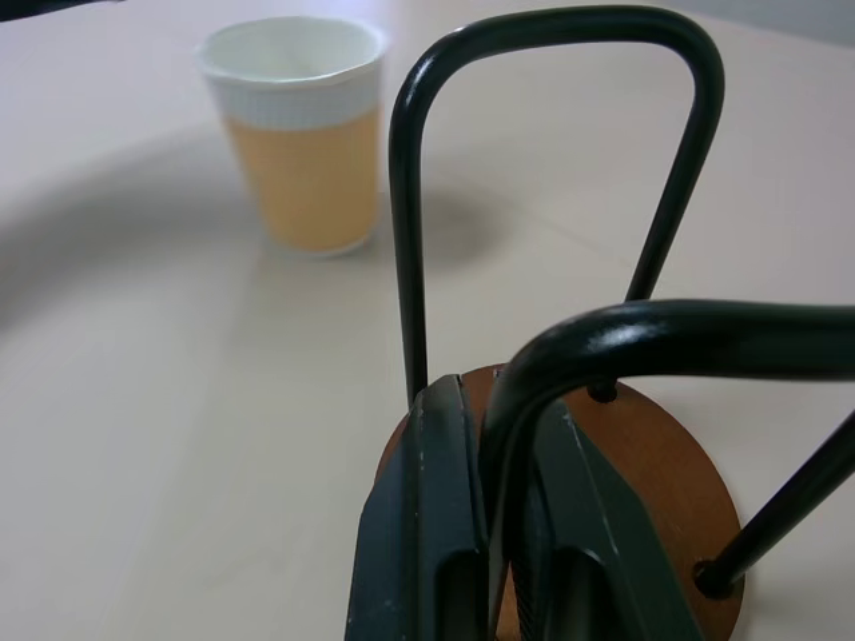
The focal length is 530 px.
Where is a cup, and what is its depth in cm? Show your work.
Location: (291, 59)
Edges: (227, 132), (379, 138)
Span in pixels = sqrt((379 - 227)^2 + (138 - 132)^2) = 152 px
Real span: about 6.3 cm
Distance from the camera = focal length * real span / span in pixels = 530 * 6.3 / 152 = 22.0 cm
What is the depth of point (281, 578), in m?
0.146
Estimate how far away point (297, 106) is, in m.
0.200
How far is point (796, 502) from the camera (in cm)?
10.1
